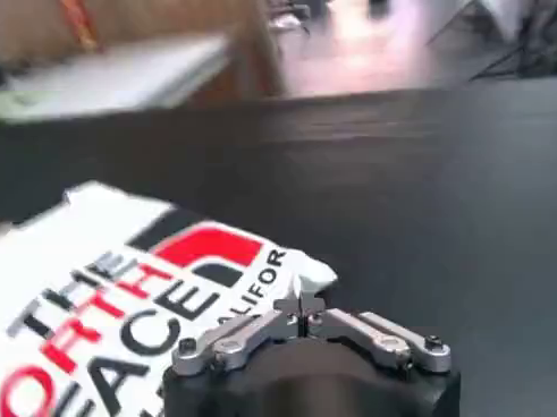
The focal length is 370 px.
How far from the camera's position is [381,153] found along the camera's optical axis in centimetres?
37.2

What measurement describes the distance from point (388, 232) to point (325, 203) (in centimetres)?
7.5

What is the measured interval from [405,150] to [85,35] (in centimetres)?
149.2

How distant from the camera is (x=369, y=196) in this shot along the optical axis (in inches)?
12.79

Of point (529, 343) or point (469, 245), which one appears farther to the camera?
point (469, 245)

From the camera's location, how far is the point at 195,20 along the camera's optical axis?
4.094 ft

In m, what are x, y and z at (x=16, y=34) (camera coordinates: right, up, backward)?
(-1.026, 0.681, -1.444)

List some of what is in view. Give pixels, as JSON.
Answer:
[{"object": "T-shirt", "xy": [107, 295]}]

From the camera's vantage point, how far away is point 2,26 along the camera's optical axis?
4.701ft

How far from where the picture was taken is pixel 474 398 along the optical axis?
0.17 meters

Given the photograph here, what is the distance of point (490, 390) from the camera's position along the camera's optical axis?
0.17 metres

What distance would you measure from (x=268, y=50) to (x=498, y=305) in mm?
1058

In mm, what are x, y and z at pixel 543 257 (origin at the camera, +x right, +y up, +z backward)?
(156, -29, -213)

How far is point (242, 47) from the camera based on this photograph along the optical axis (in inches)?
47.72

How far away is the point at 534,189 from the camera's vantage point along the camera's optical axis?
25.5 cm

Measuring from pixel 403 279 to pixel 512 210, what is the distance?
91 mm

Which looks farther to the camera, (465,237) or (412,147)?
(412,147)

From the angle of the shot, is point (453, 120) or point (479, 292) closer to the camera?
point (479, 292)
